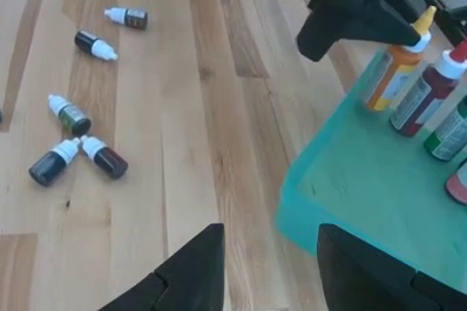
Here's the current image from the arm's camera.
During a right-to-left gripper sweep in the camera's view, is the bigger orange bottle at pixel (403, 56) reached after or before the gripper's present spot?
Answer:
before
Holding the gripper still, which way must the small red bottle at pixel (434, 87) be shifted, left or right as the camera sees it, to end up at the gripper?
Answer:
left
